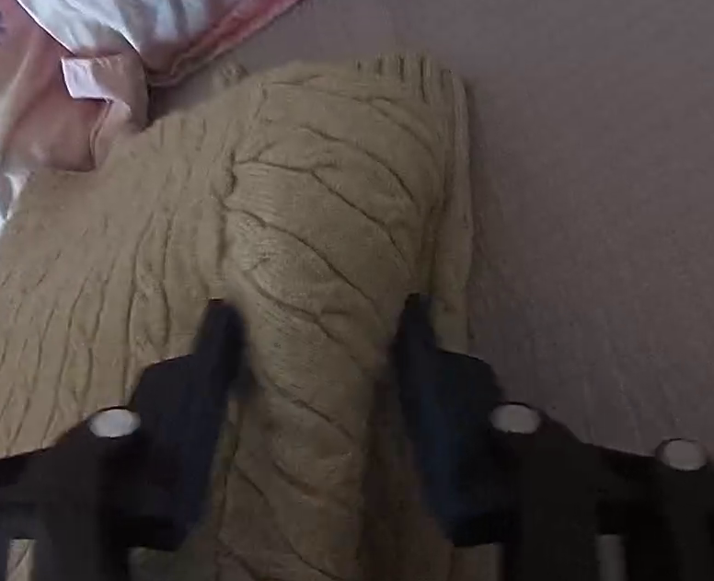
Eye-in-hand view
Prompt: how far apart the point at (307, 537) and the point at (115, 479)
Give it in centimetres. Round it. Tell me briefly.
Response: Just about 4 centimetres.

Prompt: What is the Euclidean distance between the point at (684, 48) and the point at (342, 311), in centimetres? Round it. Answer in a sentence.
Response: They're about 10 centimetres apart.

Prompt: Camera distance of the point at (302, 531), in centimetres? Round it. Answer in a sentence.
Response: That's 10 centimetres.

Prompt: Determine the distance from the point at (529, 377) to the point at (612, 122). Give it in centimetres. Round it. Tell me briefly.
Response: Approximately 6 centimetres.

